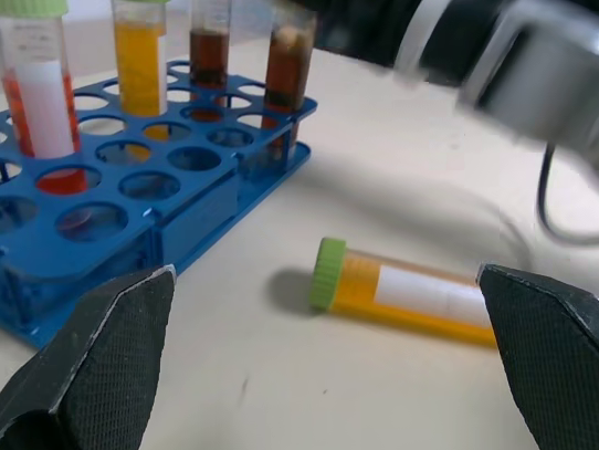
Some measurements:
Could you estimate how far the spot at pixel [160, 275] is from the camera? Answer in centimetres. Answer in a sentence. That's 9.1 cm.
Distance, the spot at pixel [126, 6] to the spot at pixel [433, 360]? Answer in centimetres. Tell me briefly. About 23.4 cm apart.
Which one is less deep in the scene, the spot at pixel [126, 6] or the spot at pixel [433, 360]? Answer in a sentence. I'd say the spot at pixel [433, 360].
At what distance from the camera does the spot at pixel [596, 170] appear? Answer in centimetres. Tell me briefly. Around 21.8 cm.
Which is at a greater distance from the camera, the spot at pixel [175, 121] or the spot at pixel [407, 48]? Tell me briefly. The spot at pixel [175, 121], by depth.
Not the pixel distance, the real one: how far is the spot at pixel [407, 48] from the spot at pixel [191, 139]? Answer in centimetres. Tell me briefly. About 12.3 cm apart.
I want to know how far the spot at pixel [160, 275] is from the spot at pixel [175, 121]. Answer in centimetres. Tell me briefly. approx 19.2 cm
